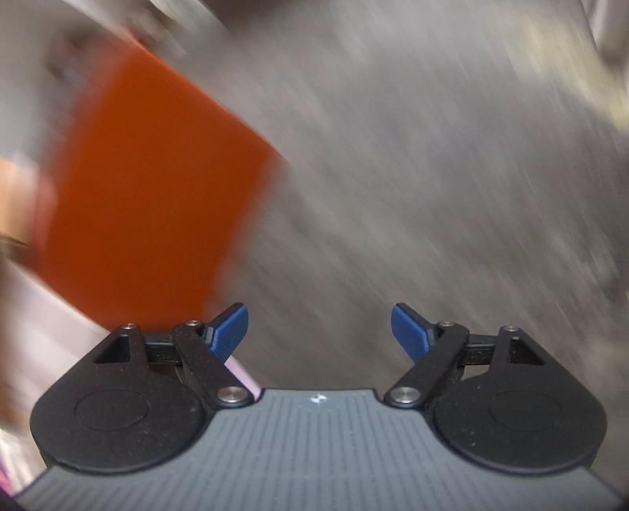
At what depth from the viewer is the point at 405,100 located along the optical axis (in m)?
0.534

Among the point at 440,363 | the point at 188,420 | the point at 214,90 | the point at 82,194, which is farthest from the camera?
the point at 214,90

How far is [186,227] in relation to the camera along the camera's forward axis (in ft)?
1.566

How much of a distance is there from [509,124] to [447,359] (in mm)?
555

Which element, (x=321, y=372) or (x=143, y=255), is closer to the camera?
(x=143, y=255)

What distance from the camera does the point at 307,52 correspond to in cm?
65.9

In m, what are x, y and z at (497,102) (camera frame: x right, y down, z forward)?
(0.351, -0.274, 0.452)

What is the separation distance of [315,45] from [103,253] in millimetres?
689

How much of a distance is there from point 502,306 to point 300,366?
1.273 feet

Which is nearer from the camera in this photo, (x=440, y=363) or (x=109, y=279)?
(x=440, y=363)

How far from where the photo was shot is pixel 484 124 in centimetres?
46.2

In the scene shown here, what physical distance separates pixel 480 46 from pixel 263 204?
617 millimetres

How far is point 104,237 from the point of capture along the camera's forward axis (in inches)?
13.68

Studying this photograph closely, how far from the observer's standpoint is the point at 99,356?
62 millimetres

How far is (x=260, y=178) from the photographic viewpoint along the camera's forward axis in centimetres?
59.0

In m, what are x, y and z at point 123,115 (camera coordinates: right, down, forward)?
(-0.262, -0.169, 0.302)

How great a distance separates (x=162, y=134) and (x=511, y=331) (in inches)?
17.79

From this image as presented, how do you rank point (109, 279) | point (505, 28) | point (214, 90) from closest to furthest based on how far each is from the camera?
point (109, 279) → point (505, 28) → point (214, 90)

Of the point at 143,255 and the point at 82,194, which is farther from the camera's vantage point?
the point at 143,255

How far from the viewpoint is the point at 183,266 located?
0.504 meters

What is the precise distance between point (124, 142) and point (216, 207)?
225 millimetres

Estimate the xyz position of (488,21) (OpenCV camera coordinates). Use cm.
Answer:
(40.4, -52.7, 46.3)

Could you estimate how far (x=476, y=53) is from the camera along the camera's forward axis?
47.6 centimetres
